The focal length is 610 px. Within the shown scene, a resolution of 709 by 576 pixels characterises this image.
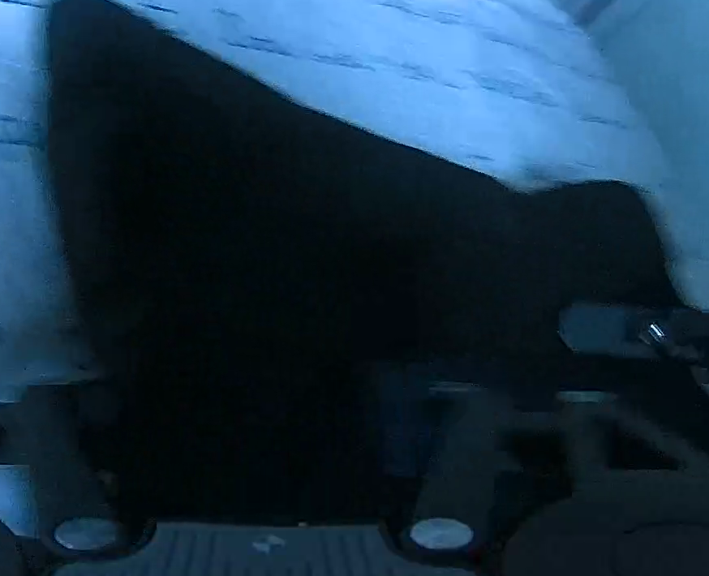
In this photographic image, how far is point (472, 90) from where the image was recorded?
0.351 m

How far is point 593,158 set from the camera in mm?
413

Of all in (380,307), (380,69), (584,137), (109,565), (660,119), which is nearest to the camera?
(109,565)

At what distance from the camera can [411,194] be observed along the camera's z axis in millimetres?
225

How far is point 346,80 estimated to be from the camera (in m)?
0.275

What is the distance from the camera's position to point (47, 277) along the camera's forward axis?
0.142 metres

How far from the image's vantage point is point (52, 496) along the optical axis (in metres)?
0.066

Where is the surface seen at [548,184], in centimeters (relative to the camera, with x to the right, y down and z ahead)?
(11.7, -5.9, 34.4)

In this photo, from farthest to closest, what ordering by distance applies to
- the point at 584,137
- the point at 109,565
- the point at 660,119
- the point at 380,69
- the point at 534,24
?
the point at 660,119 > the point at 534,24 > the point at 584,137 > the point at 380,69 > the point at 109,565

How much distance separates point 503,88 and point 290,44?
0.179m

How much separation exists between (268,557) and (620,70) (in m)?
1.020

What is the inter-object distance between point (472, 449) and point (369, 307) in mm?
107

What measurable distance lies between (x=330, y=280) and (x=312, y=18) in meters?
0.170

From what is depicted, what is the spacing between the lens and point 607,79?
0.545 metres

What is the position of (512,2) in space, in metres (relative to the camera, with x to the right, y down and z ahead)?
(0.156, -0.261, 0.509)

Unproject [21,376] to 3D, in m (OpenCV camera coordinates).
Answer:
(-0.077, 0.022, 0.125)

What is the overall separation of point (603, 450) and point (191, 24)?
8.83 inches

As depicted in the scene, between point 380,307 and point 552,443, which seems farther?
point 380,307

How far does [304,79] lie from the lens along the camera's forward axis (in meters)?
0.254

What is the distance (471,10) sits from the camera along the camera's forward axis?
437 millimetres

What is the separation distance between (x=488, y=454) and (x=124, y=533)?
0.050 metres

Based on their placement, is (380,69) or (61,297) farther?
(380,69)

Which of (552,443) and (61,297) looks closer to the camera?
(552,443)
